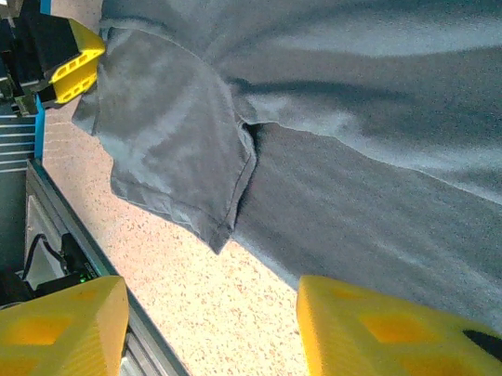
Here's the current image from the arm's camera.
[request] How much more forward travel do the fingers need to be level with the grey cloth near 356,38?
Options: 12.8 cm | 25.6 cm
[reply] 12.8 cm
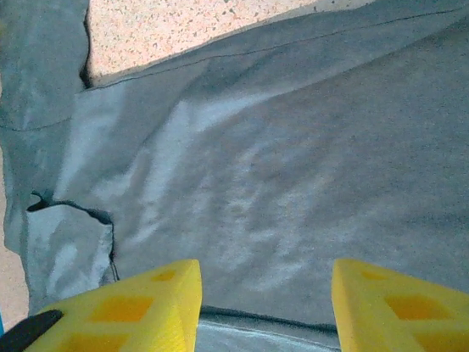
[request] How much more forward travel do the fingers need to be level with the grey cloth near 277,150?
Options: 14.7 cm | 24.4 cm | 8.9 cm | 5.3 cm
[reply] 14.7 cm
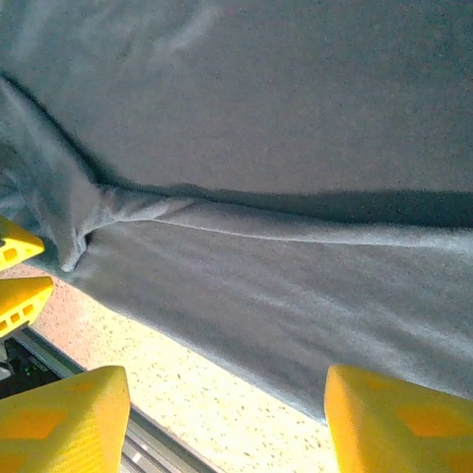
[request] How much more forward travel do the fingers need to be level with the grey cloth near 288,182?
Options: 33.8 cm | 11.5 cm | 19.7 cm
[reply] 11.5 cm
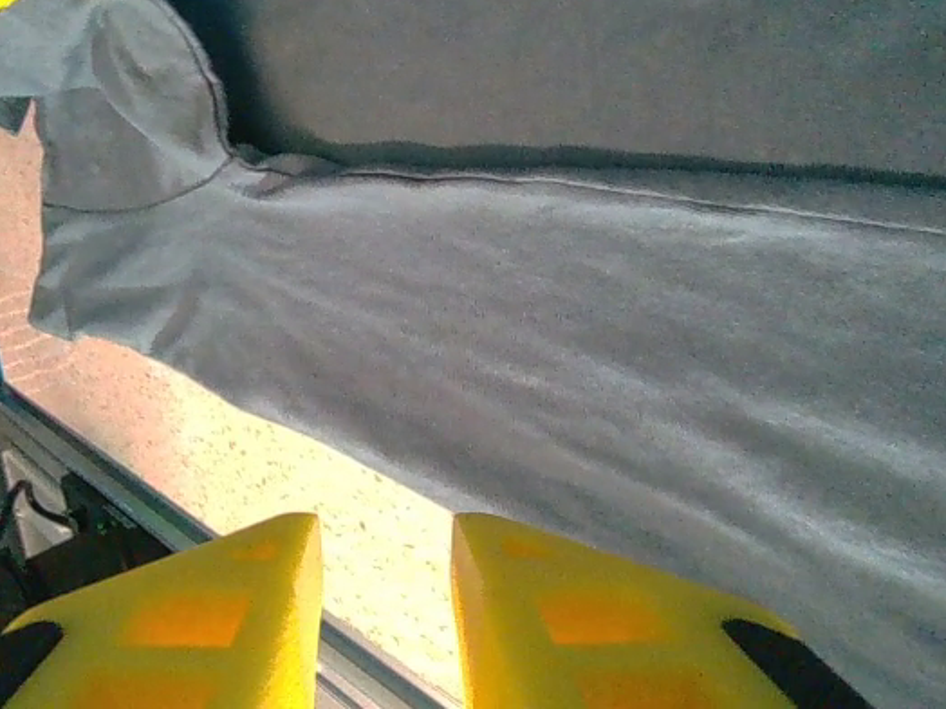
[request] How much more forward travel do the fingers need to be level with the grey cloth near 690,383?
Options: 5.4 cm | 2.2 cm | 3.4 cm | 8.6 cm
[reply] 8.6 cm
